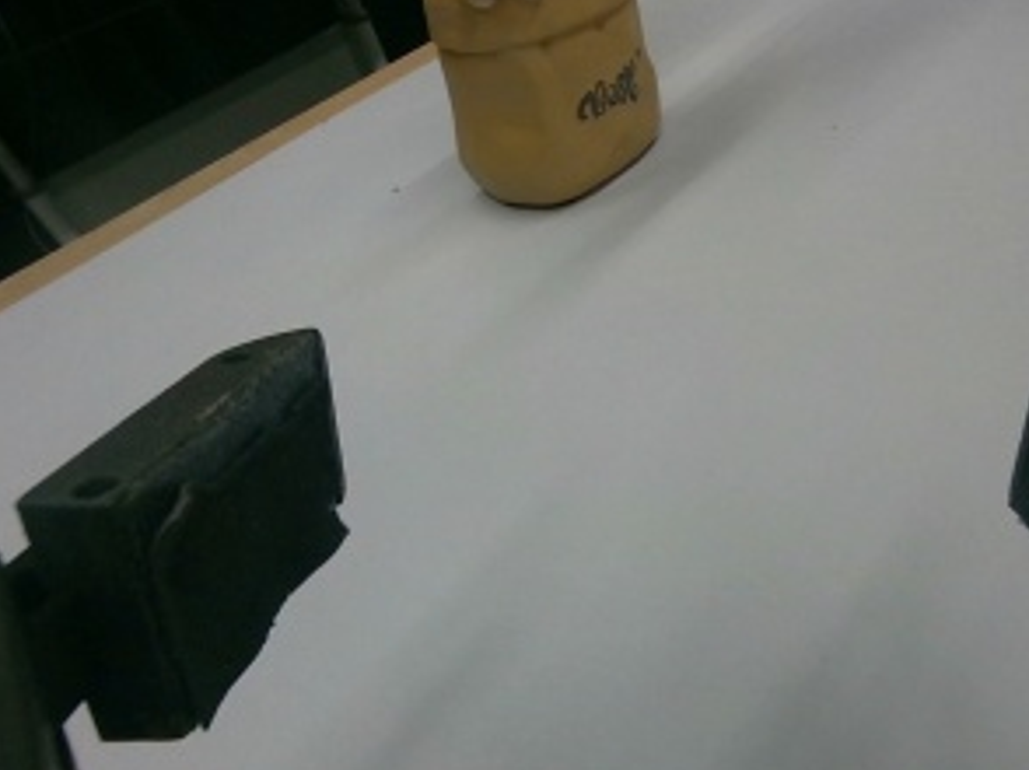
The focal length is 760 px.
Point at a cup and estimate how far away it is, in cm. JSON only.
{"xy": [547, 85], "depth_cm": 26.3}
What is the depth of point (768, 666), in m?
0.144
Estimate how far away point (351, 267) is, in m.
0.297
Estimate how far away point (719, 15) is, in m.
0.414
